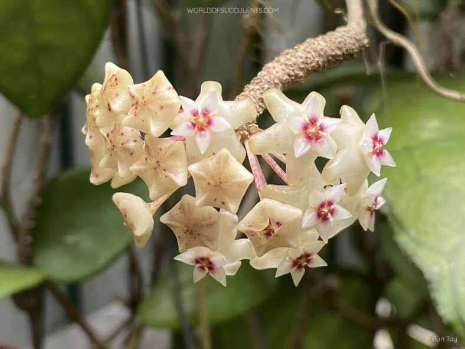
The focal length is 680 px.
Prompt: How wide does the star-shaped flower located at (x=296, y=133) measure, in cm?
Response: The star-shaped flower located at (x=296, y=133) is approximately 1.9 centimeters in width.

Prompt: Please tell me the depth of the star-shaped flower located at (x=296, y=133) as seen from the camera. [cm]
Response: From where the picture was taken, the star-shaped flower located at (x=296, y=133) is about 13.6 centimeters away.

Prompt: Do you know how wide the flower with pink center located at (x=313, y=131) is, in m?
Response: Side to side, the width of the flower with pink center located at (x=313, y=131) is about 0.011 meters.

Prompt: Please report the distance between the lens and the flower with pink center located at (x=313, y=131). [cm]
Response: The range from the camera to the flower with pink center located at (x=313, y=131) is 13.7 centimeters.

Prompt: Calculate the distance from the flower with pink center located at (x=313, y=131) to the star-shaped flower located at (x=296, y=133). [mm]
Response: Between the flower with pink center located at (x=313, y=131) and the star-shaped flower located at (x=296, y=133), the distance is 4 millimeters.

